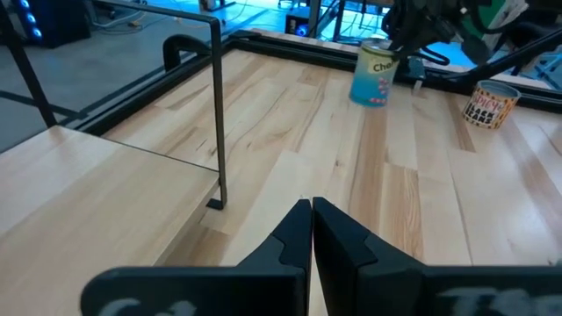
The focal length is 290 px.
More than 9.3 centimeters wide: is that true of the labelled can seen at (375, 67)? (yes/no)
No

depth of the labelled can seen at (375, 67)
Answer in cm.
45.3 centimeters

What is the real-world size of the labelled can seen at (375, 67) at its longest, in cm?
10.8 centimeters

